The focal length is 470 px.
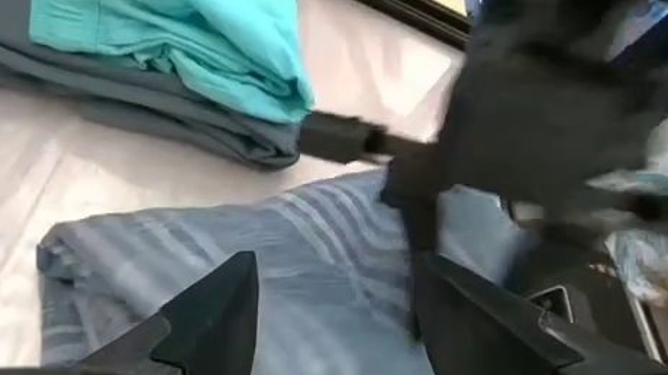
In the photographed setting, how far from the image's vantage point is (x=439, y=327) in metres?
0.093

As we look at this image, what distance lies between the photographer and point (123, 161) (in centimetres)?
34.3

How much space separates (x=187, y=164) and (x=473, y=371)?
32.3 centimetres

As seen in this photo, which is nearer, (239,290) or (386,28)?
(239,290)

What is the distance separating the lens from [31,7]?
1.030 ft

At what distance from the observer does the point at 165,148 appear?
36.6 cm

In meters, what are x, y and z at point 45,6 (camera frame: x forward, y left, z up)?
(0.308, 0.200, 0.126)

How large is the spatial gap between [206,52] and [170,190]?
4.18 inches

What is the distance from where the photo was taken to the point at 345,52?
0.568 metres

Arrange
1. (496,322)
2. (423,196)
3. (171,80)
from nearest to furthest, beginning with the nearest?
1. (496,322)
2. (423,196)
3. (171,80)

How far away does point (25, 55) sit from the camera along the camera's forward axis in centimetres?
31.9

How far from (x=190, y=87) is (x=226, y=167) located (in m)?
0.073

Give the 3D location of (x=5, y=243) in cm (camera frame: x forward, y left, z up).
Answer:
(27.3, 20.5, -3.5)

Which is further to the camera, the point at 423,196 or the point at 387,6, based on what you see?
the point at 387,6

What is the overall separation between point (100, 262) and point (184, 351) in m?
0.219

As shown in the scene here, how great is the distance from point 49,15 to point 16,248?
162mm

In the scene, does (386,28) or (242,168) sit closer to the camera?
(242,168)

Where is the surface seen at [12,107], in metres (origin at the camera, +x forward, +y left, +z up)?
(0.323, 0.236, 0.059)

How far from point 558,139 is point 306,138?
0.111 metres

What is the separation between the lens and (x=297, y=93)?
0.372m

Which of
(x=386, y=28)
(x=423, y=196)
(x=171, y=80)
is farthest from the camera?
(x=386, y=28)

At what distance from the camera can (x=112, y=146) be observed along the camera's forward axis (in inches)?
13.58

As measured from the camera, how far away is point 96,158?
1.095ft
